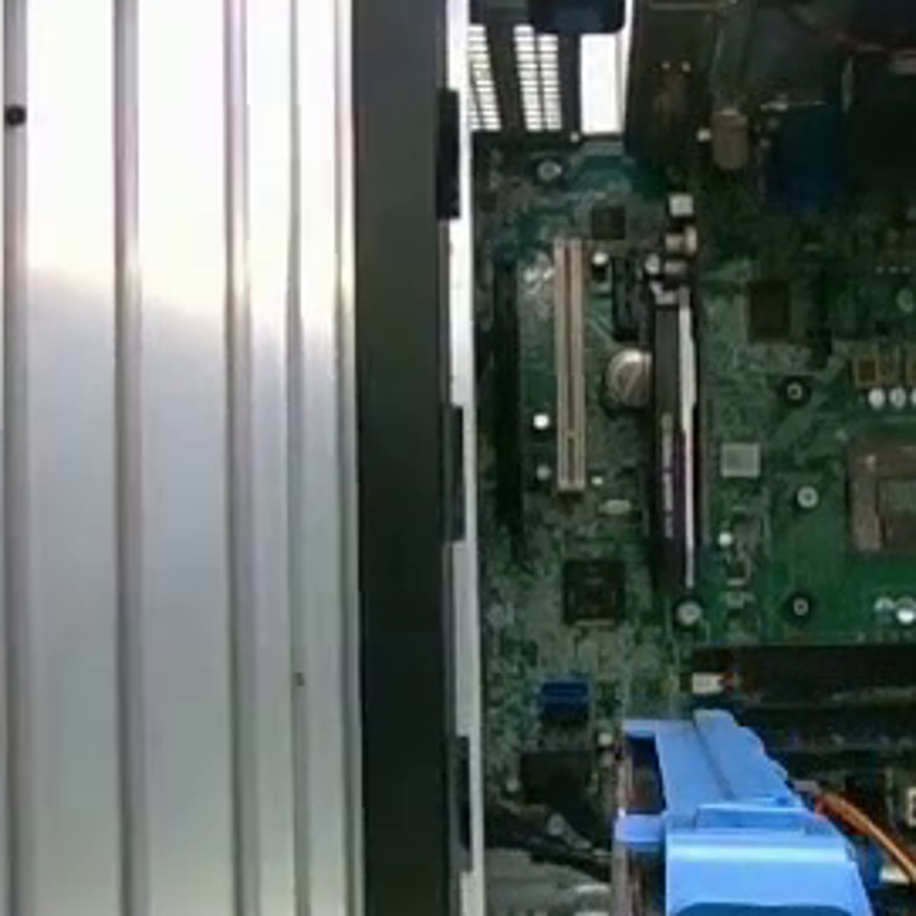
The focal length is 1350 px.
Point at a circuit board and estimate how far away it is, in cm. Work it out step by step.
Pixel: (823, 471)
Opposite edges: (805, 774), (826, 210)
Size in pixels = √((826 - 805)² + (774 - 210)²) = 564 px
Real size ≈ 19.7 cm
Depth = focal length × real size / size in pixels = 1350 × 19.7 / 564 = 47.2 cm
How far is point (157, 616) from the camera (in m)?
0.48
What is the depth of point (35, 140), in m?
0.48
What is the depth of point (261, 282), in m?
0.48
